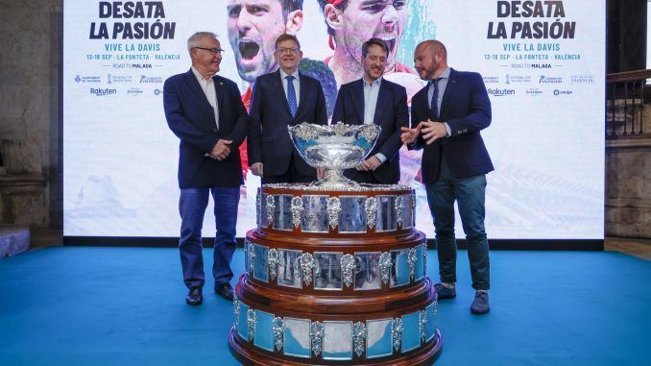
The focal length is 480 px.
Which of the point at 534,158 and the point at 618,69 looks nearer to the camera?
the point at 534,158

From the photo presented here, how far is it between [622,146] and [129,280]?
532 cm

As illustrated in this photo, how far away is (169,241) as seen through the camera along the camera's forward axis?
15.7 feet

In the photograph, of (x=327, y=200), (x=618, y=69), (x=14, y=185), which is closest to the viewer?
(x=327, y=200)

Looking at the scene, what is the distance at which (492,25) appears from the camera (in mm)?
4680

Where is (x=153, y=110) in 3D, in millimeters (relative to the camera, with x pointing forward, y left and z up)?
(4773, 1707, 713)

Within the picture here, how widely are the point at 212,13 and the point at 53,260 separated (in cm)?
268

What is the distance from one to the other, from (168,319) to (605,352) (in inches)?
78.5

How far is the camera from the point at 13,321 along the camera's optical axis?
7.82 ft

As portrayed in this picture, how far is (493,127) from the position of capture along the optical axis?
468 centimetres

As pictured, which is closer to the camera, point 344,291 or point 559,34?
point 344,291

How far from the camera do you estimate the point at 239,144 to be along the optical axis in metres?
2.79

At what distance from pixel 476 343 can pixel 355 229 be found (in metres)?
0.81

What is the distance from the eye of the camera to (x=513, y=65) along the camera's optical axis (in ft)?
15.3

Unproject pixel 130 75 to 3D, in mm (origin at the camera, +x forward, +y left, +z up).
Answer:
(4793, 1943, 1069)

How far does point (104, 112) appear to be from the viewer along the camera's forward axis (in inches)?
189

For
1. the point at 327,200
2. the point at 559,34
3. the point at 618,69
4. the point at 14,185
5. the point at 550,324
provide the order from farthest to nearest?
the point at 618,69 > the point at 14,185 > the point at 559,34 > the point at 550,324 > the point at 327,200

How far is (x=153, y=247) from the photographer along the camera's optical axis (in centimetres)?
478

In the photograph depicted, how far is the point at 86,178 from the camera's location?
482cm

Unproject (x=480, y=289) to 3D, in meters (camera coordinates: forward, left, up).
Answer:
(2.62, -0.84, -0.58)

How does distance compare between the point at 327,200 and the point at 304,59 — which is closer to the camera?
the point at 327,200

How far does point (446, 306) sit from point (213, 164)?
153 centimetres

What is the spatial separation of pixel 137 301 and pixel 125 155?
2.40m
